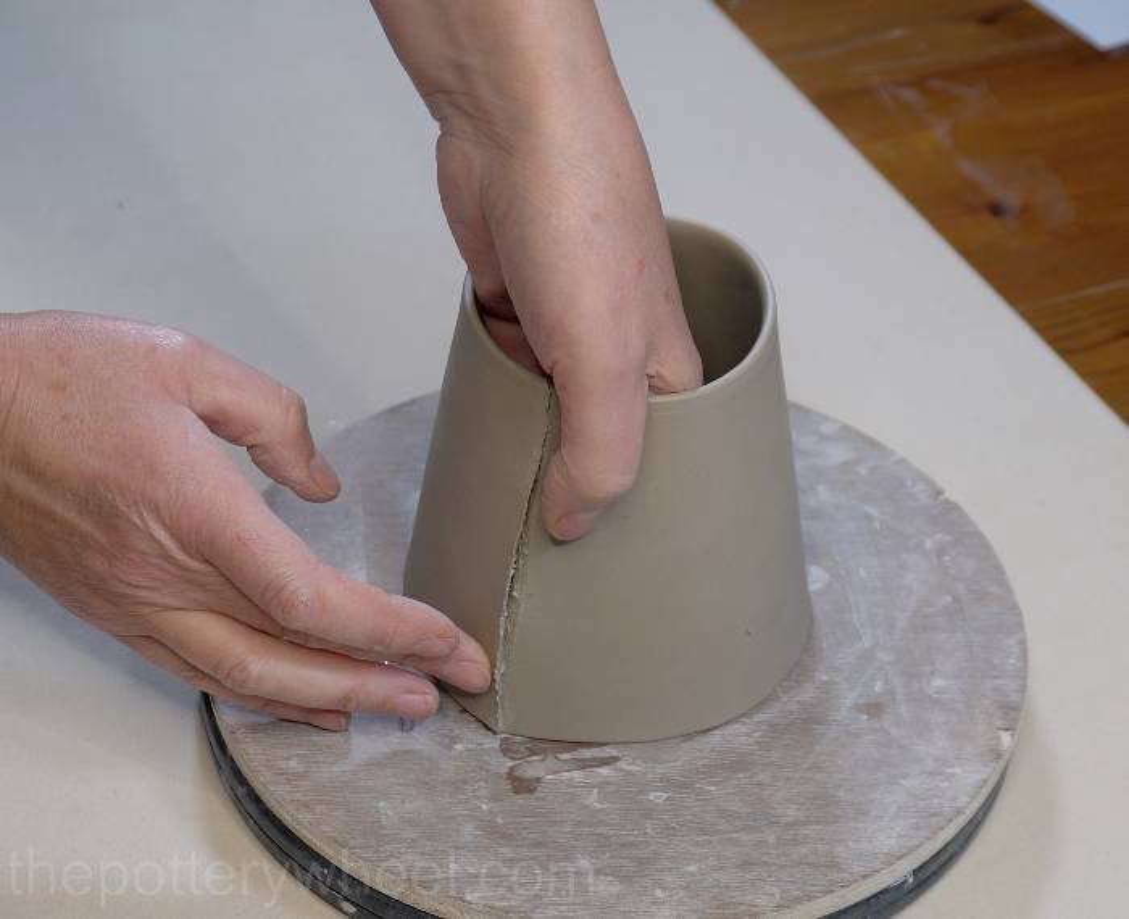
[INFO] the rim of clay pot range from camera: 70.7 centimeters.
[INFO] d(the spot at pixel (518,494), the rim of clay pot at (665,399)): 5.6 centimeters.
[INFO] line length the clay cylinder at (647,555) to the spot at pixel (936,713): 11.9 centimeters.
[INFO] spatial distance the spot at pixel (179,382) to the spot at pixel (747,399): 17.5 centimeters.
